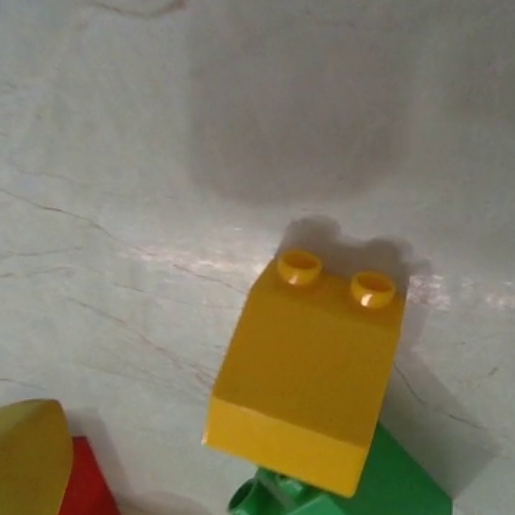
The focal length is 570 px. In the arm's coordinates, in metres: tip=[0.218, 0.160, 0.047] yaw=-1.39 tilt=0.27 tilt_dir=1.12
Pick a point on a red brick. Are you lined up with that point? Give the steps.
Red brick: at (84, 514)
Where the gripper would land: (343, 371)
Error right in the image: about -0.076 m
Error up in the image: about -0.066 m
Image right, in the arm's axes = (cos(yaw), sin(yaw)) = (cos(-1.39), sin(-1.39)) = (0.180, -0.984)
Image up, in the arm's axes = (-sin(yaw), cos(yaw)) = (0.984, 0.180)
Move = error right * image right + error up * image up = -0.076 * (0.180, -0.984) + (-0.066) * (0.984, 0.180) = (-0.079, 0.063) m
Goal = tip + move = (0.218, 0.160) + (-0.079, 0.063) = (0.139, 0.223) m
Distance to move = sqrt((-0.079)^2 + 0.063^2) = 0.101 m
Lined up (within 0.02 m)? 0.101 >= 0.02, so no
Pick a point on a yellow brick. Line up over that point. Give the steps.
Yellow brick: at (307, 358)
Where the gripper would land: (343, 371)
Error right in the image: about -0.007 m
Error up in the image: about 0.001 m
Image right, in the arm's axes = (cos(yaw), sin(yaw)) = (cos(-1.39), sin(-1.39)) = (0.180, -0.984)
Image up, in the arm's axes = (-sin(yaw), cos(yaw)) = (0.984, 0.180)
Move = error right * image right + error up * image up = -0.007 * (0.180, -0.984) + 0.001 * (0.984, 0.180) = (0.000, 0.007) m
Goal = tip + move = (0.218, 0.160) + (0.000, 0.007) = (0.218, 0.167) m
Distance to move = sqrt(0.000^2 + 0.007^2) = 0.007 m
Lined up to begin with (within 0.02 m)? 0.007 < 0.02, so yes
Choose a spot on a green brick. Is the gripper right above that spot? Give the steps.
Green brick: at (368, 507)
Where the gripper would land: (343, 371)
Error right in the image: about 0.005 m
Error up in the image: about -0.031 m
Image right, in the arm's axes = (cos(yaw), sin(yaw)) = (cos(-1.39), sin(-1.39)) = (0.180, -0.984)
Image up, in the arm's axes = (-sin(yaw), cos(yaw)) = (0.984, 0.180)
Move = error right * image right + error up * image up = 0.005 * (0.180, -0.984) + (-0.031) * (0.984, 0.180) = (-0.030, -0.010) m
Goal = tip + move = (0.218, 0.160) + (-0.030, -0.010) = (0.188, 0.150) m
Distance to move = sqrt((-0.030)^2 + (-0.010)^2) = 0.032 m
Lined up (within 0.02 m)? 0.032 >= 0.02, so no
